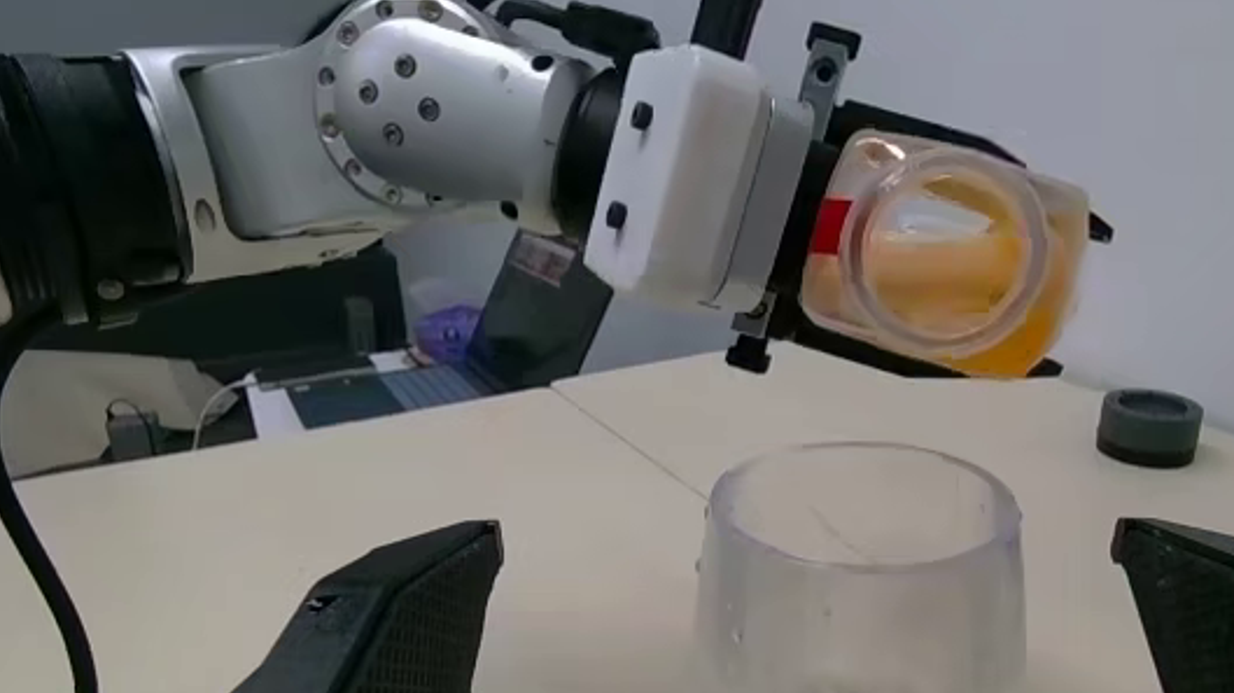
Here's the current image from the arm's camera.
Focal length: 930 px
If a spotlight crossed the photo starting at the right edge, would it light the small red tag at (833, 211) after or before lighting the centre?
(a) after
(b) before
(b)
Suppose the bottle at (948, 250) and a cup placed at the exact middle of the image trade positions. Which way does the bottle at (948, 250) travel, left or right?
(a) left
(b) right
(a)
